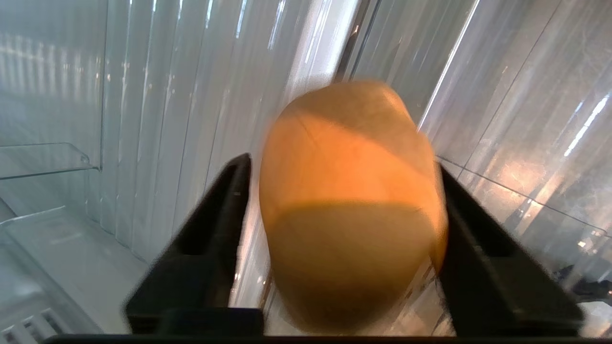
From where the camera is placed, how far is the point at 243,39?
203mm

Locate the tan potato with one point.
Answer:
(351,205)
